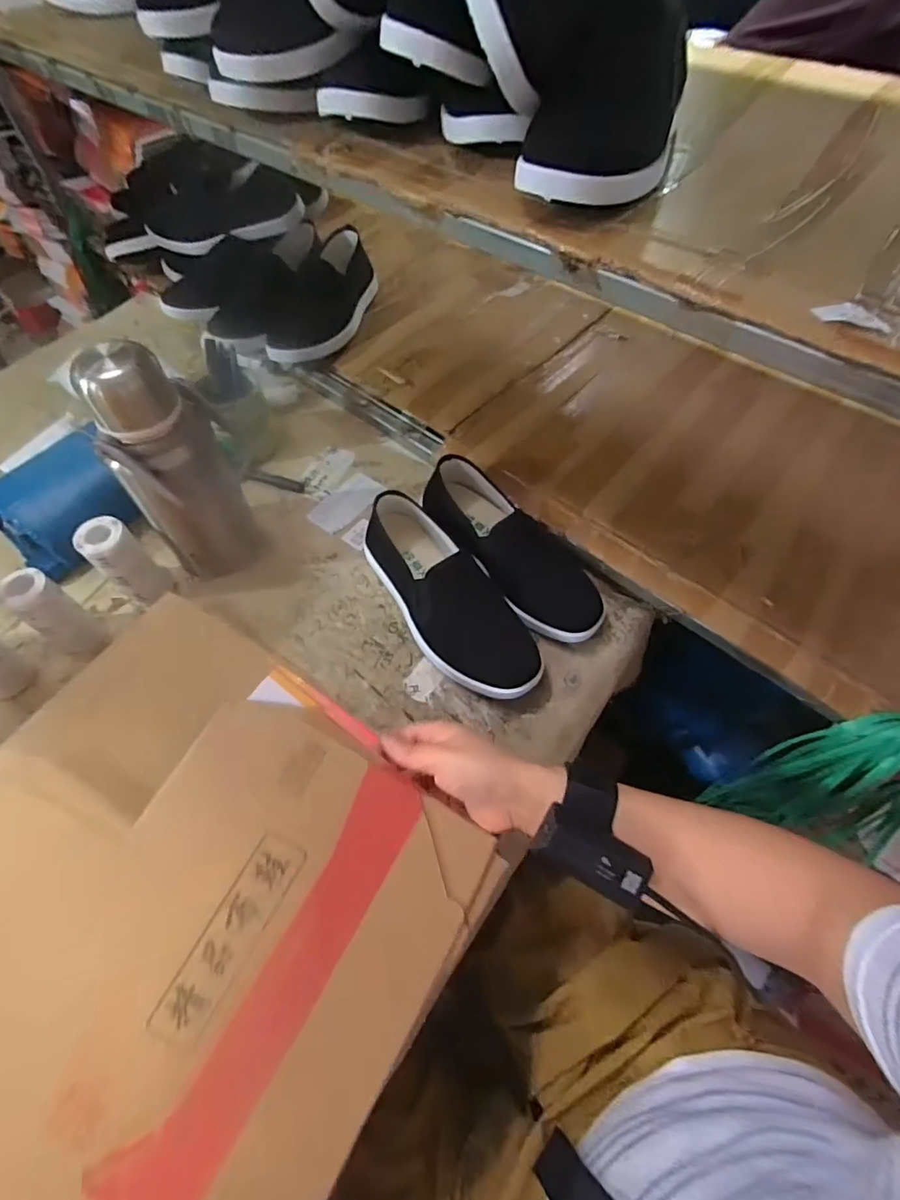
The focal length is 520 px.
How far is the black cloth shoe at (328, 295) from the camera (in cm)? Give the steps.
Edge pixels: (357, 231), (277, 363)
Physical size across the line of sight ≈ 24.2 cm
Size in the image = sqrt((357 - 277)^2 + (363 - 231)^2) = 154 px
Depth = focal length * physical size / size in the image = 520 * 24.2 / 154 = 81.7 cm
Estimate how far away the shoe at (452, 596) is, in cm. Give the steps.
Edge pixels: (375, 499), (524, 697)
Physical size across the line of sight ≈ 26.2 cm
Size in the image = sqrt((524 - 375)^2 + (697 - 499)^2) = 248 px
Depth = focal length * physical size / size in the image = 520 * 26.2 / 248 = 54.9 cm
